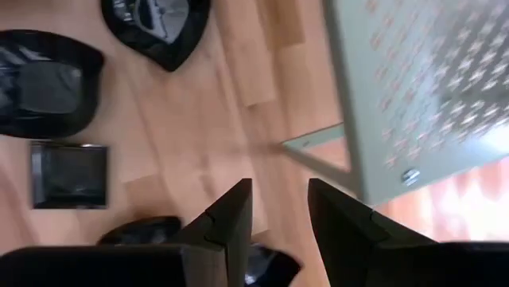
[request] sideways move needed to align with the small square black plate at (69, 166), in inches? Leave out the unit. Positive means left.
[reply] 7.3
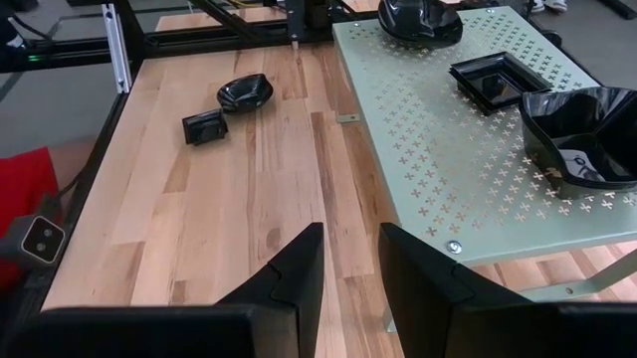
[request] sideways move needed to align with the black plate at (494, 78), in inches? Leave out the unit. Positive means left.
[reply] -5.7
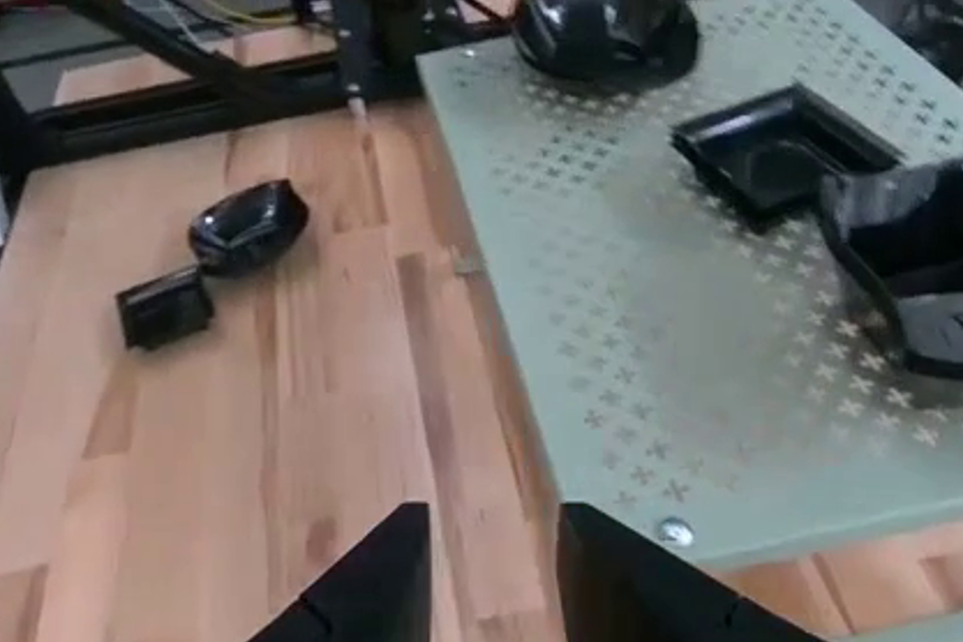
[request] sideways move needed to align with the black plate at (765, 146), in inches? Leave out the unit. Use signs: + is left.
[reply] -4.9
